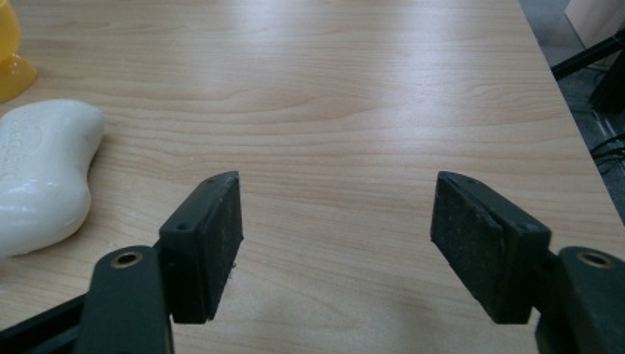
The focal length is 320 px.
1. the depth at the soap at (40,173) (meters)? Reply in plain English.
In this image, the depth of the soap at (40,173) is roughly 0.136 m.
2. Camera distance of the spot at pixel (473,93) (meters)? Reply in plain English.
The spot at pixel (473,93) lies at roughly 0.197 m from the camera.
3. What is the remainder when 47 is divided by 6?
The remainder is 5.
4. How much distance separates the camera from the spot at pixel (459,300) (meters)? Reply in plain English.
The spot at pixel (459,300) appears at a camera distance of 0.116 m.
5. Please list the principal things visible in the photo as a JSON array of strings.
["white bar of soap", "yellow object", "wooden tabletop", "black gripper jaws", "dark cables"]
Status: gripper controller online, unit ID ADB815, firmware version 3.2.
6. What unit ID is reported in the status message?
The reported unit ID is ADB815.
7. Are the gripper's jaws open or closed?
The gripper's jaws are open.
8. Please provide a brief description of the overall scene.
The photo shows a light wood-grain tabletop viewed from behind a pair of black gripper jaws. A glossy white object resembling a bar of soap lies at the left, with part of a yellow object beyond it. Dark floor and some cables are visible past the table's edge at the right.
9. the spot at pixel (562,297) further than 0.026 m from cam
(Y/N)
Y
